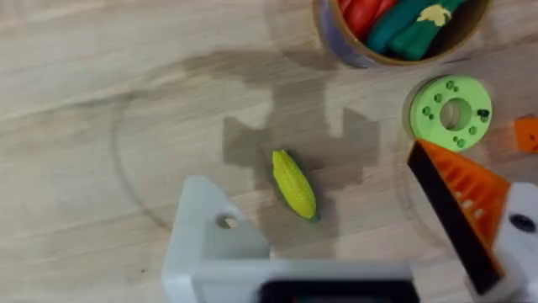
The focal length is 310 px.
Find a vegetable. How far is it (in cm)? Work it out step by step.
Position in the image: (295, 183)
Edge pixels: (281, 192), (307, 179)
Apparent size = sqrt((307 - 281)**2 + (192 - 179)**2) = 29 px
Actual size ~ 3.4 cm
Depth = focal length * actual size / apparent size = 310 * 3.4 / 29 = 36.3 cm
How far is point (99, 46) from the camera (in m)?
0.361
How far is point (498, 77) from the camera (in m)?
0.381
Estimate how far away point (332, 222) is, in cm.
37.2
